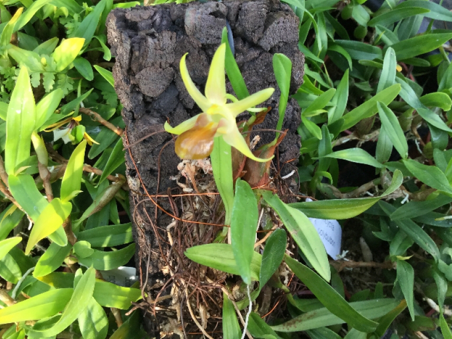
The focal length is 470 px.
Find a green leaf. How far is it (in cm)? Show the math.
Pixel: (344, 204)
Edge pixels: (290, 206), (401, 183)
Span in the image = √((401 − 290)² + (206 − 183)²) = 113 px
Actual span ≈ 5.5 cm
Distance = focal length × actual span ÷ span in the image = 470 × 5.5 ÷ 113 = 22.9 cm
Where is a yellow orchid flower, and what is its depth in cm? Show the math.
Pixel: (213, 114)
Edge pixels: (201, 158), (225, 44)
Span in the image = √((225 − 201)² + (158 − 44)²) = 116 px
Actual span ≈ 4.6 cm
Distance = focal length × actual span ÷ span in the image = 470 × 4.6 ÷ 116 = 18.6 cm
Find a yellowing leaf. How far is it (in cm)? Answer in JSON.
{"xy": [30, 308], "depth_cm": 22.9}
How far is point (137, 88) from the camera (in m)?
0.244
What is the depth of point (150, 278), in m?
0.263
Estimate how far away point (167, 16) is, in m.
0.242
